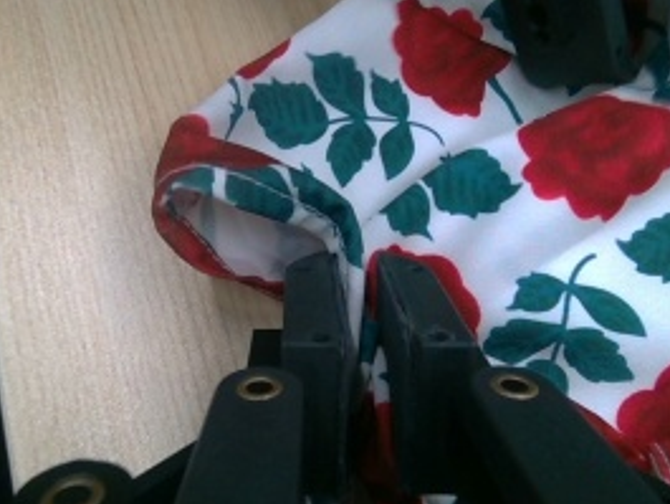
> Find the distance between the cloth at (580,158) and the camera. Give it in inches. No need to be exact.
Approximately 5 in.
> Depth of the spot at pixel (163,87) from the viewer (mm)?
The depth is 134 mm.
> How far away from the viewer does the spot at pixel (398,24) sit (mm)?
About 141 mm.
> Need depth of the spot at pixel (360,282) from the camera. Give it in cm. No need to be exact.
I'd say 10 cm.
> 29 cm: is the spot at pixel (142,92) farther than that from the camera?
nope
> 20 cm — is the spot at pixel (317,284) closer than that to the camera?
yep
